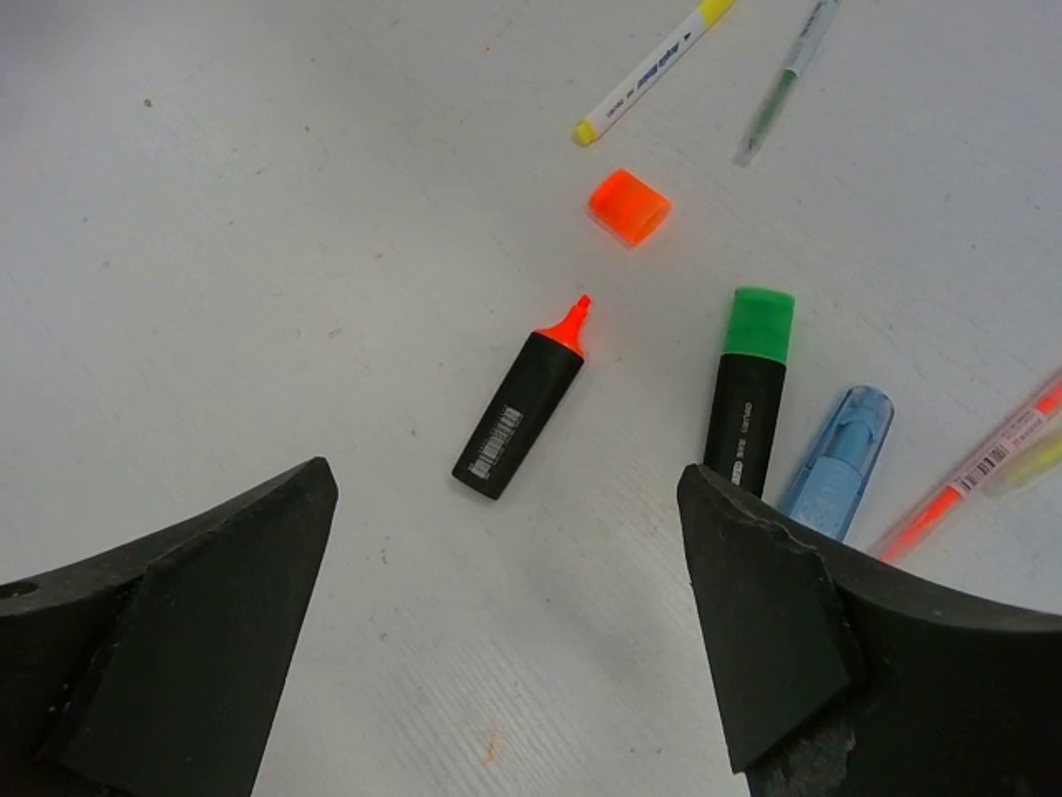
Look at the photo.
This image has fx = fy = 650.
(1) narrower than 5.4 cm, the green cap at (760, 314)?
Solution: yes
(2) how far apart the green highlighter at (750, 381) and the green cap at (760, 314)
Solution: 3.1 cm
(3) Of the two, the thin green pen at (757, 140) and the thin orange pen at (1023, 427), which is closest to the camera?
Solution: the thin orange pen
